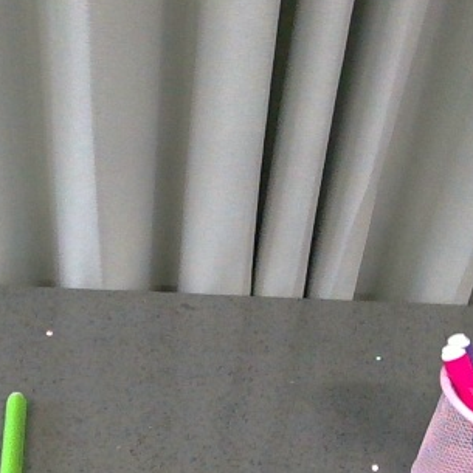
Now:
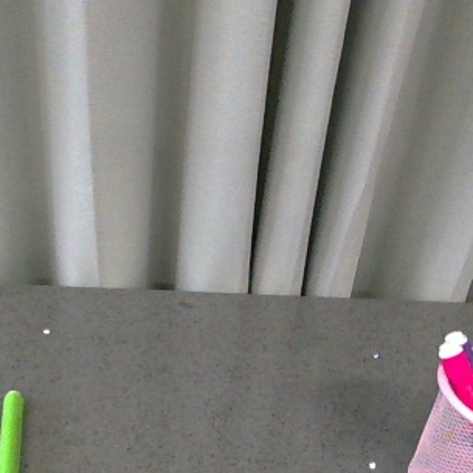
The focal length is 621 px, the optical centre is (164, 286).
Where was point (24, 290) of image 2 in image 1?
[26, 292]
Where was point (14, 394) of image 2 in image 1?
[17, 396]
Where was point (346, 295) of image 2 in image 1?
[349, 297]
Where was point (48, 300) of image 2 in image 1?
[51, 301]
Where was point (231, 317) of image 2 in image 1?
[234, 319]
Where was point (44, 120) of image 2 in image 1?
[47, 122]
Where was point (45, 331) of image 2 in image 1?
[48, 332]
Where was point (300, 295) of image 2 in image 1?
[302, 297]
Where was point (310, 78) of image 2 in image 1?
[313, 80]
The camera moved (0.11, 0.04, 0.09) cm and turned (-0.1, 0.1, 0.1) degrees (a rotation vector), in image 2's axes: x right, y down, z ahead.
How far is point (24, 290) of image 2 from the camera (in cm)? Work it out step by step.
Match in image 1: (26, 292)
Lens distortion: small
Corrected for the turn = (26, 292) rotated by (0.1, -0.1, -0.1) degrees = (25, 291)
Disparity in x = 25 - 24 = 1 px, too small to triangulate
Depth: about 65.3 cm
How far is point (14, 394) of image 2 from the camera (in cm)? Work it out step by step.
Match in image 1: (17, 396)
Lens distortion: small
Corrected for the turn = (17, 396) rotated by (0.1, -0.1, -0.1) degrees = (16, 395)
Disparity in x = 16 - 14 = 2 px, too small to triangulate
Depth: about 49.4 cm
